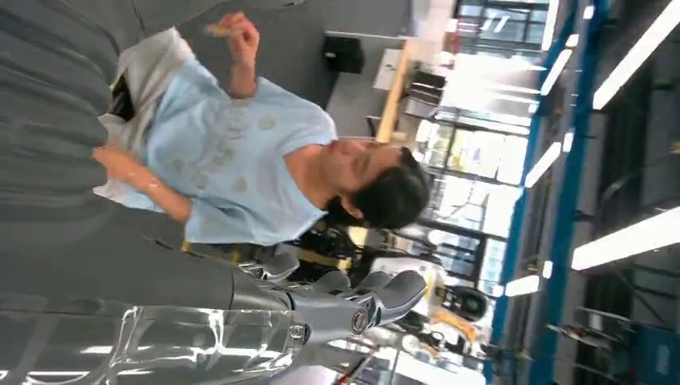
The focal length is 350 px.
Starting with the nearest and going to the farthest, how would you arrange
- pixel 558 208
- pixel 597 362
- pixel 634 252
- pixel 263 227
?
pixel 263 227 < pixel 597 362 < pixel 634 252 < pixel 558 208

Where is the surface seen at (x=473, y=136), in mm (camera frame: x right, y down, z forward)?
(2105, -923, 5484)

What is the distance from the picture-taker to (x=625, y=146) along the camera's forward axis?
3.028 metres

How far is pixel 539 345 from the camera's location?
3.149m

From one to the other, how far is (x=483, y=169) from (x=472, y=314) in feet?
13.384

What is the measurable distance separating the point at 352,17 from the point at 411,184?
2.820 m

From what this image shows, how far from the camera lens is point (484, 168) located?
5452mm

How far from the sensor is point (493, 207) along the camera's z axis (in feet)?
17.902

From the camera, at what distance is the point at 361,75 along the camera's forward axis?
10.549 ft

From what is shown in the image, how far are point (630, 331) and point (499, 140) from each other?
14.251 ft

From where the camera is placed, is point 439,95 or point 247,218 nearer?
point 247,218

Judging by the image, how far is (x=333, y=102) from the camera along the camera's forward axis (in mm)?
3258

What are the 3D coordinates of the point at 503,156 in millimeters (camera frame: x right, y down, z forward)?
(2544, -608, 5384)

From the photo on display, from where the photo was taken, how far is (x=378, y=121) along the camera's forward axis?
278.1cm

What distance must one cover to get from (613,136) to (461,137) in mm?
2439

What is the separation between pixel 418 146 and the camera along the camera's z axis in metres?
3.021

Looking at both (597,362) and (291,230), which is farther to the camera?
(597,362)

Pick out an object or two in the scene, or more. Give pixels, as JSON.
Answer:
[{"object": "card", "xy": [218, 30]}]
